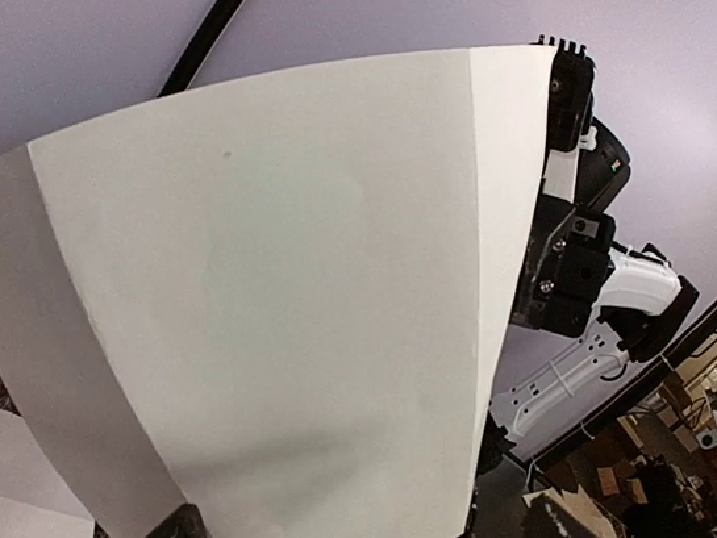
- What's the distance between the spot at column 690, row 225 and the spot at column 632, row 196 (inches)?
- 4.8 inches
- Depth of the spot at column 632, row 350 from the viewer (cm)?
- 48.3 centimeters
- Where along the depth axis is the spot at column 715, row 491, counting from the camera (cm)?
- 272.3 centimeters
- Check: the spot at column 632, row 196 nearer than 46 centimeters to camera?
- nope
